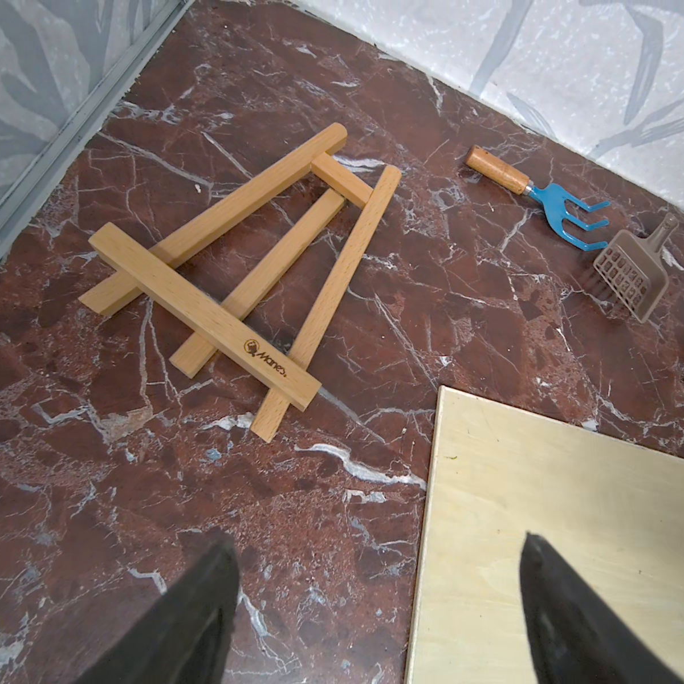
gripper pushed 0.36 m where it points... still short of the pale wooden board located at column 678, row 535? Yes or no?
no
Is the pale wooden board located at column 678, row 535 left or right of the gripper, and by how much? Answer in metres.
right: 0.303 m
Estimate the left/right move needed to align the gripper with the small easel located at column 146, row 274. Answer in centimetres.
left: 16.5 cm
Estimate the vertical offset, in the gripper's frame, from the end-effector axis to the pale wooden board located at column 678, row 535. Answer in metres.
down: 0.250 m
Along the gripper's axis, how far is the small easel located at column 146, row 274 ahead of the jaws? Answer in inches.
approx. 8.0 in
